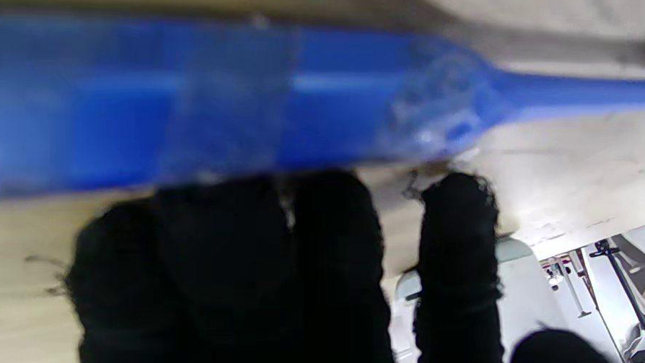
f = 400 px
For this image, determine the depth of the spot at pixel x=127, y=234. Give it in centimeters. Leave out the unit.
8.1
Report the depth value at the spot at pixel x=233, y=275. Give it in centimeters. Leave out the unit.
7.2
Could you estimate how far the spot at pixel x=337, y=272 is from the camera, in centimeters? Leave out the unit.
8.7
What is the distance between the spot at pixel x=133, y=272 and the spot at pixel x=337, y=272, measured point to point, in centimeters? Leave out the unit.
4.1
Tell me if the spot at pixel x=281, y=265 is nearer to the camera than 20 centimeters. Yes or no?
yes
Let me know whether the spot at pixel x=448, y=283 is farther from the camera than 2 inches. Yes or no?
yes
